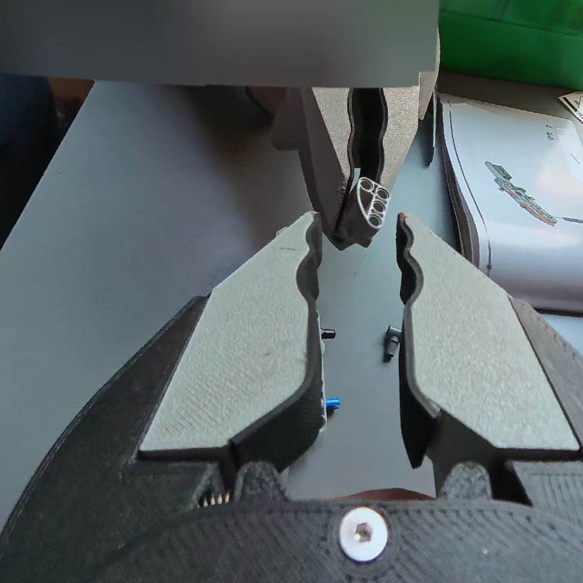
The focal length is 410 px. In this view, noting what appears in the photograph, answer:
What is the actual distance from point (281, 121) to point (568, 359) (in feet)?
0.56

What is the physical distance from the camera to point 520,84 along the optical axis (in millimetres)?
324

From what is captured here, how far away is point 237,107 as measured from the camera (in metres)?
0.28

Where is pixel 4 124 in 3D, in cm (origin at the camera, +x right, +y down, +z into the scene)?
(-15.6, -9.8, 25.3)

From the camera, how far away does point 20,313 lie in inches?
8.18

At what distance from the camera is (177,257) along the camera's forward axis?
0.23m

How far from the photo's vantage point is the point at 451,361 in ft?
0.25

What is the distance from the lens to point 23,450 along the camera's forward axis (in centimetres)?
18.3

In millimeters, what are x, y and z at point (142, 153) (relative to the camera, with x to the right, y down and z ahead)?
(-85, -86, 256)

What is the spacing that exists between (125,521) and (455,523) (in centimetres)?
4.4

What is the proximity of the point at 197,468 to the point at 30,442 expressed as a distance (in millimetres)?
147

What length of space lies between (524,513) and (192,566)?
0.04 m

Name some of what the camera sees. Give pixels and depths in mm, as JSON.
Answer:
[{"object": "blue pin", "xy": [332, 400], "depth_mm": 188}]

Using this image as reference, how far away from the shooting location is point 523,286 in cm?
20.6

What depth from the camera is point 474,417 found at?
0.216ft
